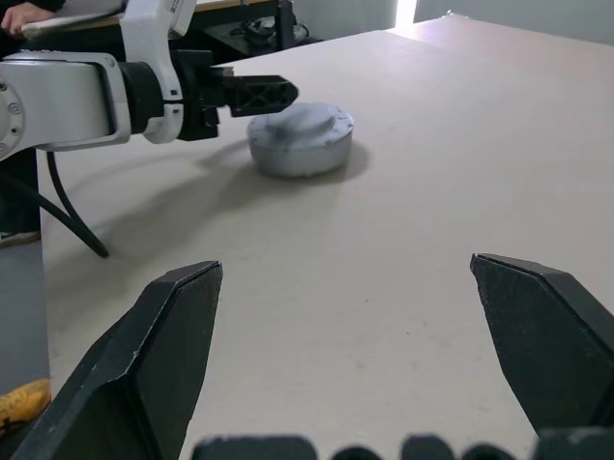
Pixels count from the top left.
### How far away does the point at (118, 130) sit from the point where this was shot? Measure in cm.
Approximately 25.2cm.

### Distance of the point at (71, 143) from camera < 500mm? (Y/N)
Y

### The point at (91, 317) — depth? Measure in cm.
I'd say 22.9cm.

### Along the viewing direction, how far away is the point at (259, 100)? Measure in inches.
Approximately 13.1in.

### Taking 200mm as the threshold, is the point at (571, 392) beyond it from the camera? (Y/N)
N

